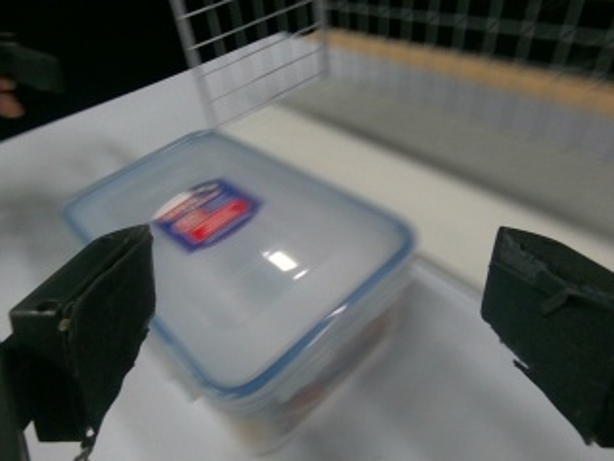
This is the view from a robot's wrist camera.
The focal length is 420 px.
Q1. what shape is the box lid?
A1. rectangle with rounded corners

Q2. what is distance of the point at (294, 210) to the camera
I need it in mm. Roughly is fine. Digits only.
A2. 220

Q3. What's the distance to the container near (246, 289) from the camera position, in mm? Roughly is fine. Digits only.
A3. 185

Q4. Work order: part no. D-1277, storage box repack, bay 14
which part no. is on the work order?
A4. D-1277

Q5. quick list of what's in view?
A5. lidded clear plastic box, wire grid, white surface, black gripper fingers

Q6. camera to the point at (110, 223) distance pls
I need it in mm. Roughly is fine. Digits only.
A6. 231

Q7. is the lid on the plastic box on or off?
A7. The lid is on.

